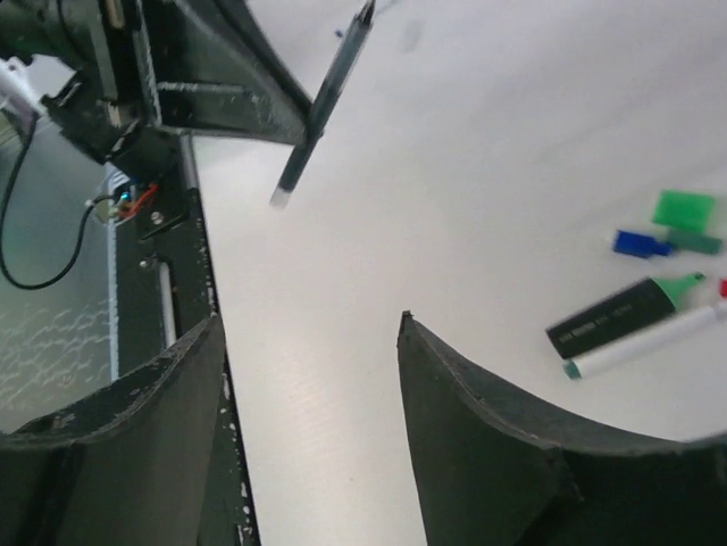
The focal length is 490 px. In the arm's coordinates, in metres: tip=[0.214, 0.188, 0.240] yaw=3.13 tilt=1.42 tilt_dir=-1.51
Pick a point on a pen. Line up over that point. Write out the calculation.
Pen: pixel (324, 105)
Where the gripper would land: (452, 447)
Offset right in the picture ~ -0.003 m
Offset up in the picture ~ 0.118 m
Picture right, in the arm's axes = (cos(yaw), sin(yaw)) = (cos(3.13), sin(3.13)) = (-1.000, 0.012)
Picture up, in the arm's axes = (-sin(yaw), cos(yaw)) = (-0.012, -1.000)
Move = offset right * picture right + offset up * picture up = -0.003 * (-1.000, 0.012) + 0.118 * (-0.012, -1.000) = (0.002, -0.118) m
Target = tip + move = (0.214, 0.188) + (0.002, -0.118) = (0.216, 0.070) m
Distance to move = sqrt(0.002**2 + (-0.118)**2) = 0.118 m
Lined up before the move (within 0.02 m)? 0.118 >= 0.02, so no
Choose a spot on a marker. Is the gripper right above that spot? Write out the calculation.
Marker: pixel (685, 323)
Where the gripper would land: (452, 447)
Offset right in the picture ~ 0.152 m
Offset up in the picture ~ 0.061 m
Picture right, in the arm's axes = (cos(yaw), sin(yaw)) = (cos(3.13), sin(3.13)) = (-1.000, 0.012)
Picture up, in the arm's axes = (-sin(yaw), cos(yaw)) = (-0.012, -1.000)
Move = offset right * picture right + offset up * picture up = 0.152 * (-1.000, 0.012) + 0.061 * (-0.012, -1.000) = (-0.153, -0.059) m
Target = tip + move = (0.214, 0.188) + (-0.153, -0.059) = (0.061, 0.129) m
Distance to move = sqrt((-0.153)**2 + (-0.059)**2) = 0.164 m
Lined up (within 0.02 m)? 0.164 >= 0.02, so no
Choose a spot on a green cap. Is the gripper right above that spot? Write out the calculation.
Green cap: pixel (675, 287)
Where the gripper would land: (452, 447)
Offset right in the picture ~ 0.154 m
Offset up in the picture ~ 0.085 m
Picture right, in the arm's axes = (cos(yaw), sin(yaw)) = (cos(3.13), sin(3.13)) = (-1.000, 0.012)
Picture up, in the arm's axes = (-sin(yaw), cos(yaw)) = (-0.012, -1.000)
Move = offset right * picture right + offset up * picture up = 0.154 * (-1.000, 0.012) + 0.085 * (-0.012, -1.000) = (-0.155, -0.083) m
Target = tip + move = (0.214, 0.188) + (-0.155, -0.083) = (0.059, 0.105) m
Distance to move = sqrt((-0.155)**2 + (-0.083)**2) = 0.176 m
Lined up (within 0.02 m)? 0.176 >= 0.02, so no
